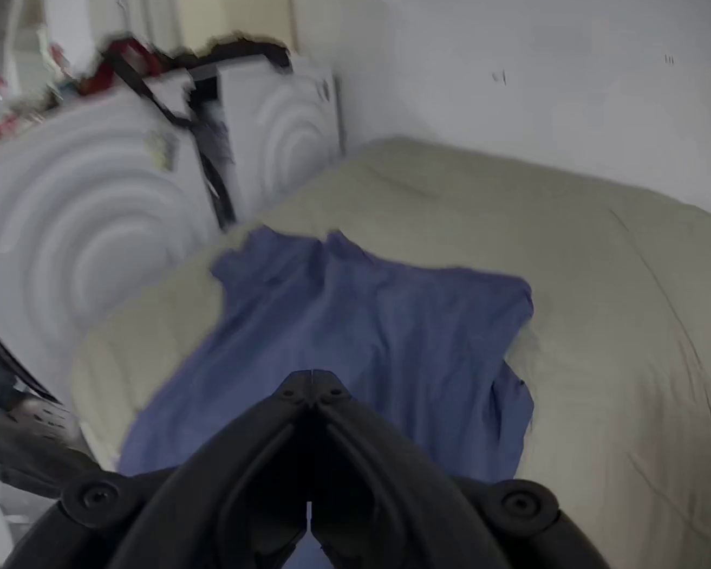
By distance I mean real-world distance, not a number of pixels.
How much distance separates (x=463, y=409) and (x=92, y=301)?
0.626m

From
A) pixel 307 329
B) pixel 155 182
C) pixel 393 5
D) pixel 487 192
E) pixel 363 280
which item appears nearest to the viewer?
pixel 307 329

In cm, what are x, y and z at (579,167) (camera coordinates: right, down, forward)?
(80.8, -37.5, 85.3)

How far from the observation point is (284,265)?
1.505 feet

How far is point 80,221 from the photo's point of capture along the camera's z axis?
378 mm

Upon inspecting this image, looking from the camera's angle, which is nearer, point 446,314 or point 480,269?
point 446,314

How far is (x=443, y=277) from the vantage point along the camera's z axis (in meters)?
0.426

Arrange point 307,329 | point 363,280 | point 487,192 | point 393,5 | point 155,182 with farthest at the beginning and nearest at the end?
point 393,5 → point 487,192 → point 155,182 → point 363,280 → point 307,329

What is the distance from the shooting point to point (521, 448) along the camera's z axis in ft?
0.817

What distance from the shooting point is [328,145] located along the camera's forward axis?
3.384 ft

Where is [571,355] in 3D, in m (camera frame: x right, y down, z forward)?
(0.265, 0.093, 0.317)

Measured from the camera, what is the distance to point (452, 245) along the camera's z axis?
1.634 feet

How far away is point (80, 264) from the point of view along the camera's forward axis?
1.307ft

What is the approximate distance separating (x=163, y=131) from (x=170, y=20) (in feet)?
3.440

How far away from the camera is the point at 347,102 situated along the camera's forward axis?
3.625 feet

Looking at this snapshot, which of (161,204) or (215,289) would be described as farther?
(161,204)

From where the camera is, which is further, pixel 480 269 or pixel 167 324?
pixel 480 269

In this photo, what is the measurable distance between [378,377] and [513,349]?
6.46 inches

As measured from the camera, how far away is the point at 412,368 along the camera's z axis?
1.090ft

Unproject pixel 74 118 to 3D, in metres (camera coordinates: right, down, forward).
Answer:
(-0.453, -0.259, 0.302)

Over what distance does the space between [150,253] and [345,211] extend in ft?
1.364

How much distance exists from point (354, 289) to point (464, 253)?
197 mm

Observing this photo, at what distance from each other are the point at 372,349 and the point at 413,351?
4.8cm
